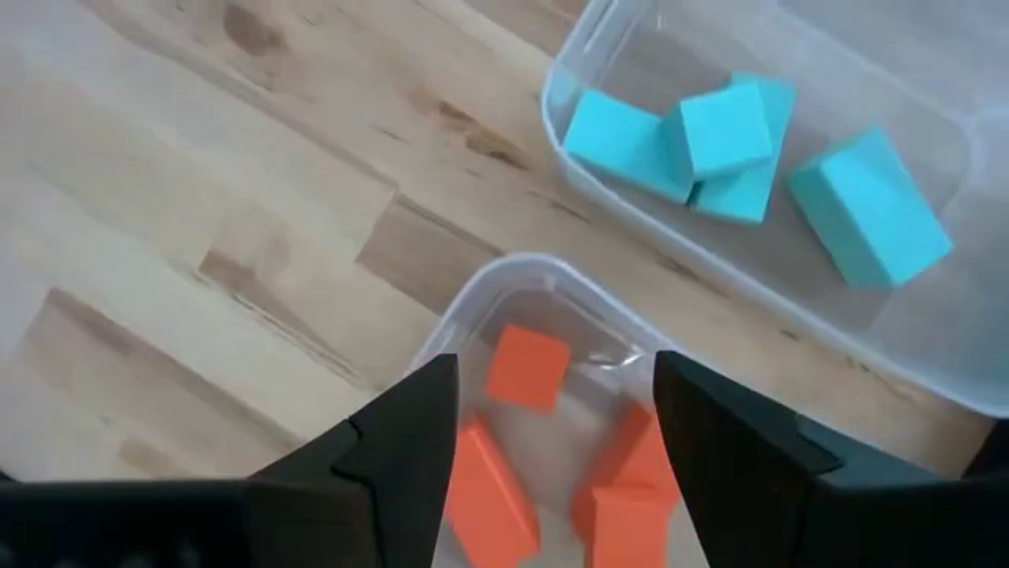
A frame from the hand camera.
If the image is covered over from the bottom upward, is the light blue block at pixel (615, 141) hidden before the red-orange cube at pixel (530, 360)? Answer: No.
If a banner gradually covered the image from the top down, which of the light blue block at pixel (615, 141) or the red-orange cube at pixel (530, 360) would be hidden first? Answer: The light blue block.
